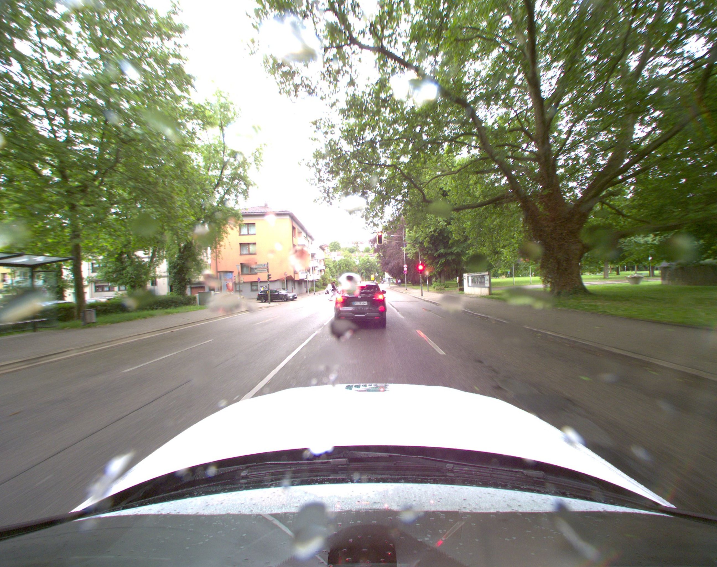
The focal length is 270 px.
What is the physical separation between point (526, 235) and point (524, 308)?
3.35 m

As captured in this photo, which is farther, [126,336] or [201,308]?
[201,308]

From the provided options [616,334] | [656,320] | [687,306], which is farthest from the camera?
[687,306]

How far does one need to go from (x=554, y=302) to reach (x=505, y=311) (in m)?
2.54

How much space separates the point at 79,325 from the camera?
11.1 metres

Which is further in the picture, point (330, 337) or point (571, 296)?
point (571, 296)

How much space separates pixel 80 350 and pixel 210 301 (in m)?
16.2

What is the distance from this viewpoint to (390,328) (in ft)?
29.3

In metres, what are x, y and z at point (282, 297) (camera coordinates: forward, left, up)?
(28.75, 8.66, -1.60)

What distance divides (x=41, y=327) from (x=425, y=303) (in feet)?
63.0

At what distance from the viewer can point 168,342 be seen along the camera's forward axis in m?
8.28

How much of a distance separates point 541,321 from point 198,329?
42.0ft

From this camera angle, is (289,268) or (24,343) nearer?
(24,343)

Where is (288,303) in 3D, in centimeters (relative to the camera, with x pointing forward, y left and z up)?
(2548, 713, -198)

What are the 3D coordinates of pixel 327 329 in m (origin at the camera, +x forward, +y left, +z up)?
(8.92, 1.19, -1.56)

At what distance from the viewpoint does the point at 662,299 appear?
36.9 ft

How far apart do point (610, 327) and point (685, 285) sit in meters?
19.5

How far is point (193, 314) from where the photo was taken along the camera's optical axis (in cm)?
1534

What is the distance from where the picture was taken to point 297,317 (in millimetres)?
12599

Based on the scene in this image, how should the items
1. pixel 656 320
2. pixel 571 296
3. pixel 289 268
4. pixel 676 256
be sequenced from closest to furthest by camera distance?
1. pixel 656 320
2. pixel 571 296
3. pixel 676 256
4. pixel 289 268

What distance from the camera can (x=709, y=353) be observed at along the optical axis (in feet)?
15.1

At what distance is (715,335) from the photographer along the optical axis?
574cm

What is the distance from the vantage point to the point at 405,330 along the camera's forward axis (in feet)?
27.9
